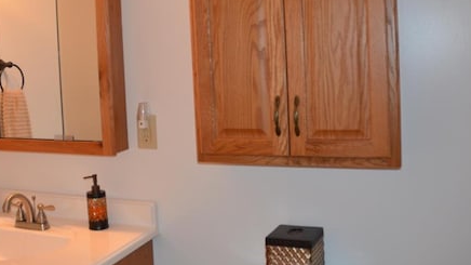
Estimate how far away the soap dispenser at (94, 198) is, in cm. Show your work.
Edge pixels: (93, 174), (99, 230)
True span ≈ 22.4 cm
Apparent span = √((99 − 93)² + (230 − 174)²) = 56 px
Focal length ≈ 530 px
Depth = focal length × true span ÷ apparent span = 530 × 22.4 ÷ 56 = 212.0 cm
